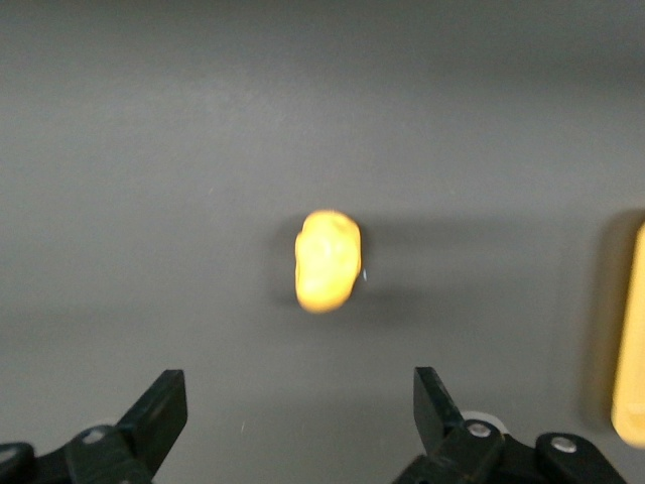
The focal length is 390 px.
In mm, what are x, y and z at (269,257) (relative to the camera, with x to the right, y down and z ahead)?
(-56, 11, 393)

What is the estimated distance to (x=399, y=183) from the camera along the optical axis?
0.384 meters

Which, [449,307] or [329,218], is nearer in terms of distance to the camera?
[329,218]

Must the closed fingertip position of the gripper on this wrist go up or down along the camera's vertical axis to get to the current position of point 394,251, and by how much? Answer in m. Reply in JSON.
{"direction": "up", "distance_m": 0.057}

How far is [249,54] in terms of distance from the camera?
1.166ft

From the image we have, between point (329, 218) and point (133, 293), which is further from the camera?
point (133, 293)

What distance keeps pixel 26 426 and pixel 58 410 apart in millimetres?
39

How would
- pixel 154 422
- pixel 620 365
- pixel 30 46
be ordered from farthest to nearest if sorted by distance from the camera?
pixel 620 365, pixel 30 46, pixel 154 422

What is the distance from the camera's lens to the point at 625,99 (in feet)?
1.235

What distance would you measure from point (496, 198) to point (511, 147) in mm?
51

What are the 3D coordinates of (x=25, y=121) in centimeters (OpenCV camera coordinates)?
(-27.8, -11.6, 35.9)

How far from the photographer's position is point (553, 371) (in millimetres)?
430

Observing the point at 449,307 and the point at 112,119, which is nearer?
the point at 112,119

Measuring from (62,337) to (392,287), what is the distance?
0.344 meters

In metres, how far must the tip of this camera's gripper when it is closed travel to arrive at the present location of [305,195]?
0.246

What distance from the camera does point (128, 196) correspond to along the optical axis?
37.5 centimetres

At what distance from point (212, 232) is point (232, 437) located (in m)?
0.230

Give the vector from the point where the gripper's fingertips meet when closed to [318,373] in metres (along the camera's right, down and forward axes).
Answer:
(0.003, 0.075, 0.255)

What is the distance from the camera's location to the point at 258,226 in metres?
0.386

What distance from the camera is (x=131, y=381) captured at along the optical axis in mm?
413

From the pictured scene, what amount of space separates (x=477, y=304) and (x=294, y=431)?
243 millimetres

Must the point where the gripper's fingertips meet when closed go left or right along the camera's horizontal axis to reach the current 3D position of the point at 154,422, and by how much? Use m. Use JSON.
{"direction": "left", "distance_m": 0.044}

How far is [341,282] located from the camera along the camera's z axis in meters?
0.352

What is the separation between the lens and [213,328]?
1.328ft

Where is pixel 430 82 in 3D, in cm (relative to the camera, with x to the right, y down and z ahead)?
(9.9, -15.5, 36.7)

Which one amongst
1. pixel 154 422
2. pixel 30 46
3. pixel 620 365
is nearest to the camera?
pixel 154 422

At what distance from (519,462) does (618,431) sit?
1.461 ft
